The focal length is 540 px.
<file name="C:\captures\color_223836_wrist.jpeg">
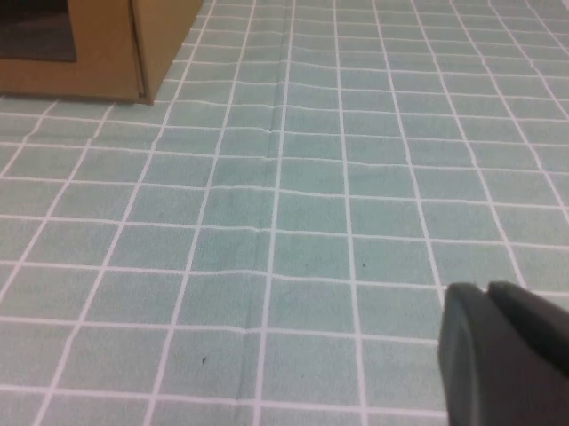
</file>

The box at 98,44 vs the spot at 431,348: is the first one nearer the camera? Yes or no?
no

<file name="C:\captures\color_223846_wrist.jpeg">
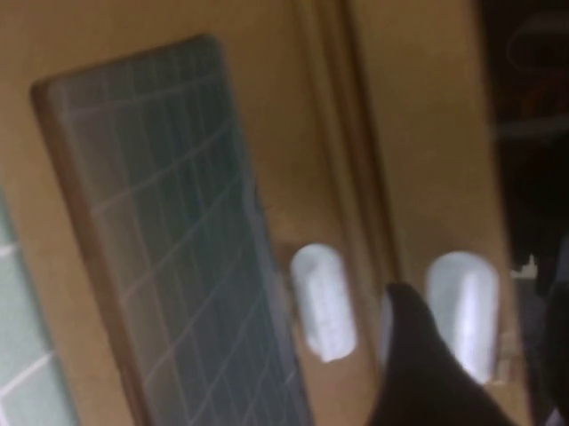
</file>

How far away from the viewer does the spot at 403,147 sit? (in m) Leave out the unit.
0.148

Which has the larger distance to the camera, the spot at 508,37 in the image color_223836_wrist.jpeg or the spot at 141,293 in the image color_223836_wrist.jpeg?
spot at 508,37 in the image color_223836_wrist.jpeg

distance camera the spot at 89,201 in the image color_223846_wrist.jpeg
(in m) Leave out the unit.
0.197

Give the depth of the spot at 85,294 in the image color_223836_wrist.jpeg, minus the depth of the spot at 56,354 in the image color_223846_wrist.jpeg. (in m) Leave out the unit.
0.058

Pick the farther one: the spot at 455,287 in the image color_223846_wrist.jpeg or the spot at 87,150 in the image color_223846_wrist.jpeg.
spot at 87,150 in the image color_223846_wrist.jpeg

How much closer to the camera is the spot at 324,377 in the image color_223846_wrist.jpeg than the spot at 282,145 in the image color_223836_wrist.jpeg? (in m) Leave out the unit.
0.225

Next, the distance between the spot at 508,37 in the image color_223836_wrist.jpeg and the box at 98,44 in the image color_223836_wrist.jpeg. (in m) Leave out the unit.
0.427

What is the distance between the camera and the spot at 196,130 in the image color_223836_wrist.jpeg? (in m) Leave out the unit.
0.423

